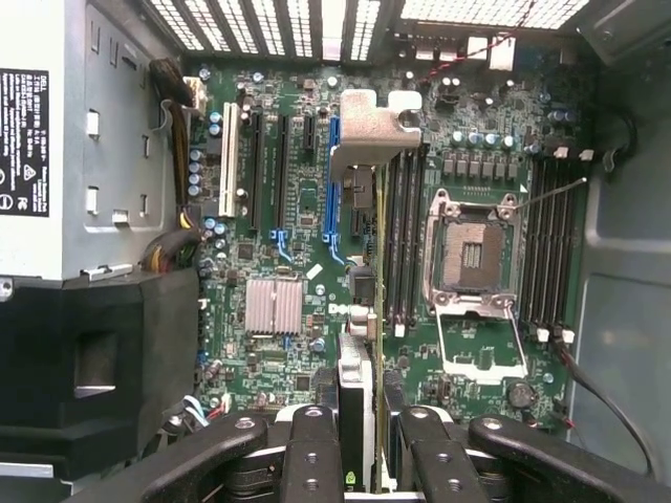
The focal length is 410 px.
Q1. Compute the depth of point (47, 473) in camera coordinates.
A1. approximately 20.4cm

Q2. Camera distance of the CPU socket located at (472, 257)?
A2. approximately 33.4cm

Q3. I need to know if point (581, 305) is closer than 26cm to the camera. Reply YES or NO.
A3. NO

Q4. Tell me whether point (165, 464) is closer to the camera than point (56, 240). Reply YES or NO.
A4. YES

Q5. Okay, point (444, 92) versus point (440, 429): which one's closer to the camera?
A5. point (440, 429)

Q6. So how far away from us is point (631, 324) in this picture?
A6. approximately 28.2cm

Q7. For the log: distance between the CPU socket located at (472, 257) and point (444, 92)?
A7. approximately 13.3cm

